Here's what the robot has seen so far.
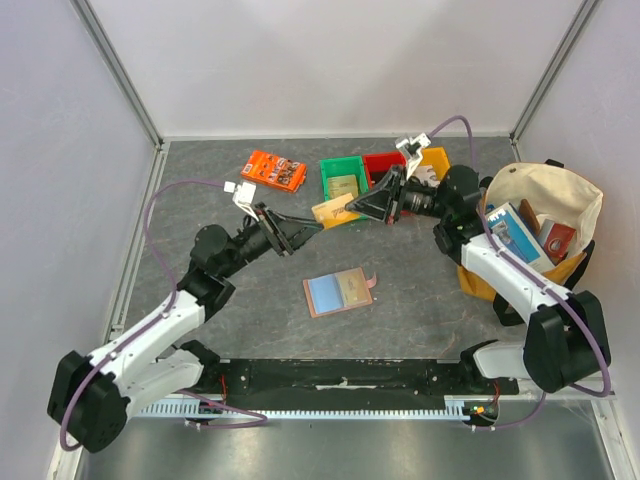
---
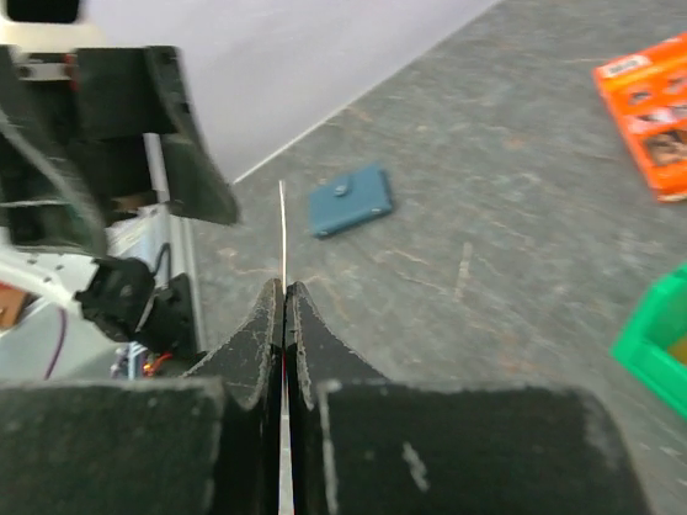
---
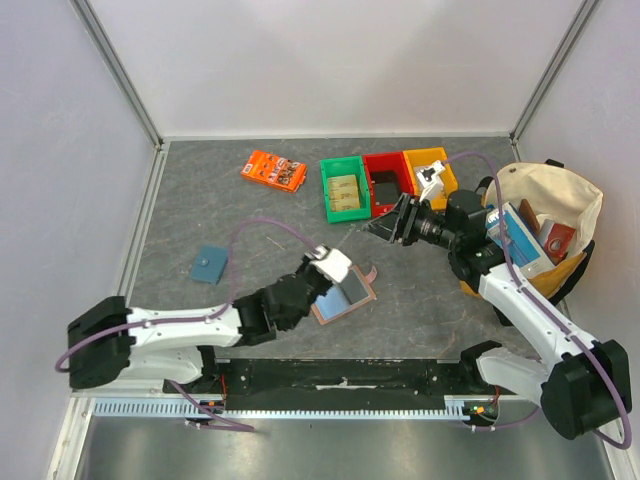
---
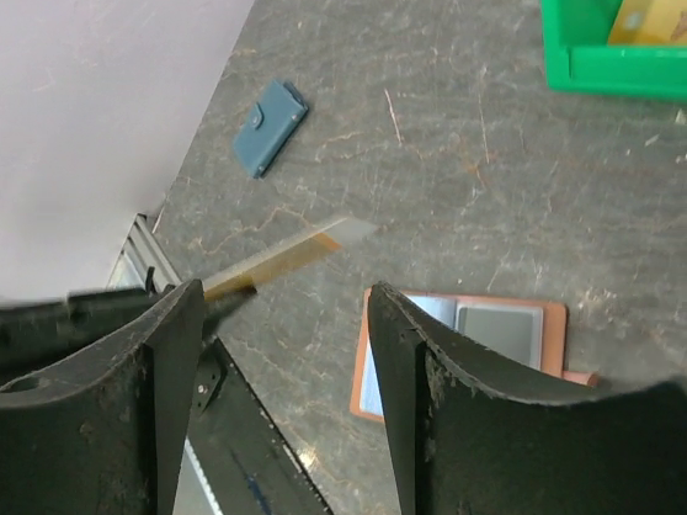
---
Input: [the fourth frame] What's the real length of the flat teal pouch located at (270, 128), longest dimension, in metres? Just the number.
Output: 0.11
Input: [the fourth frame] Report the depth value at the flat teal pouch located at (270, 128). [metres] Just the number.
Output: 0.57
